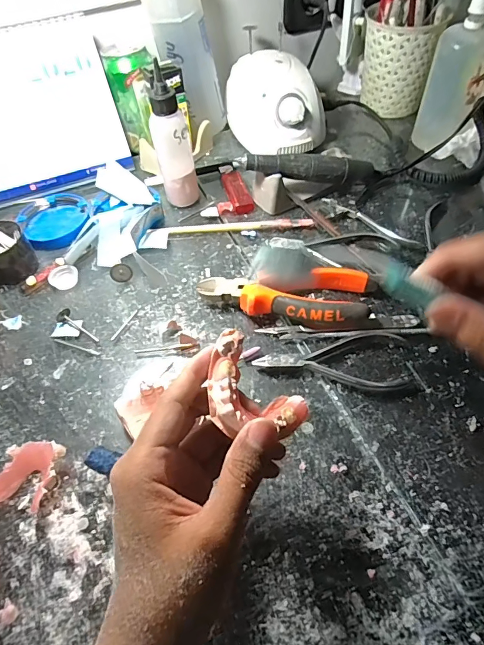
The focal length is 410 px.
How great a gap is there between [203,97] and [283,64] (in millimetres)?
105

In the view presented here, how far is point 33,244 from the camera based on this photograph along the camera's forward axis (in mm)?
428

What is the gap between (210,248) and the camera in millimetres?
422

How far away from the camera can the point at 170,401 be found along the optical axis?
213mm

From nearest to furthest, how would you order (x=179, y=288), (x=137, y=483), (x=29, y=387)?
(x=137, y=483) < (x=29, y=387) < (x=179, y=288)

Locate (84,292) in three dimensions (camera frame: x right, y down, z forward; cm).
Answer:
(-15.4, -3.0, 39.6)

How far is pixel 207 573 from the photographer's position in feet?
0.55

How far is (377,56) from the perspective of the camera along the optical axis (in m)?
0.50

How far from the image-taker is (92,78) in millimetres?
449

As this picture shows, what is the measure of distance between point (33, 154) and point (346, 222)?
36.1 centimetres

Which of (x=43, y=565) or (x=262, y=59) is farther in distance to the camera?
(x=262, y=59)

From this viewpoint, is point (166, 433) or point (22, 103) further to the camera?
point (22, 103)

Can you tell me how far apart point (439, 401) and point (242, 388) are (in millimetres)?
150

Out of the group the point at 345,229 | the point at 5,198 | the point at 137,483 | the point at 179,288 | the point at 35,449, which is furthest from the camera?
the point at 5,198

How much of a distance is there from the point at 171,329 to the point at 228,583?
21.7 cm

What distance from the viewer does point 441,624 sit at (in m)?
0.23

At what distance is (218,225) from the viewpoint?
0.44 metres

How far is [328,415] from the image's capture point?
1.006 feet

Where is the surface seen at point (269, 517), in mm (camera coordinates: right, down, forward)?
(18, 128, 265)

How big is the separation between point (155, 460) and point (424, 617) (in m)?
0.18

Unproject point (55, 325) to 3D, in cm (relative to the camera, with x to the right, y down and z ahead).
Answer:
(-17.1, 0.2, 37.2)

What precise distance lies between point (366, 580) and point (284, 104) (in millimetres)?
468

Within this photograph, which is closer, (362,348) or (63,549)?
(63,549)
